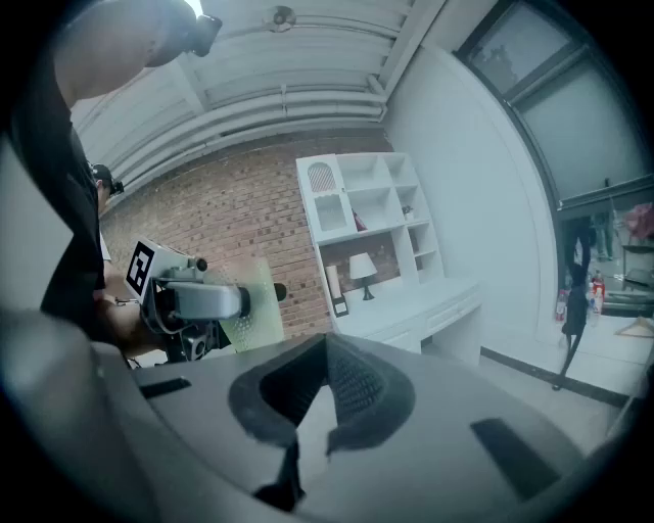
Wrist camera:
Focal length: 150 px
Operator: Report the depth value at the spot at (358, 120). Measure in metres. Return JSON.
Robot: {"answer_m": 1.29}
Operator: depth of the spot at (435, 224)
Measure in metres. Return JSON.
Robot: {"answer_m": 1.27}
Operator: Could you work out the distance between the spot at (321, 124) and the spot at (358, 120)? Measure in metres. Return JSON.
Robot: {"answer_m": 0.39}
Operator: Determine whether the spot at (321, 124) is located at a distance greater than 2.1 m from the camera. Return JSON.
Robot: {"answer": false}
Operator: Is the spot at (251, 130) or is the spot at (343, 137) the farther one from the camera? Return JSON.
Robot: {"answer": "spot at (343, 137)"}
Operator: Give the 3D distance separating the spot at (280, 229) and the spot at (343, 137). Measure in metres. Return JSON.
Robot: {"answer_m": 1.22}
Operator: What depth does the camera see the spot at (280, 229) at? Measure in metres. Return JSON.
Robot: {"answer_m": 1.27}
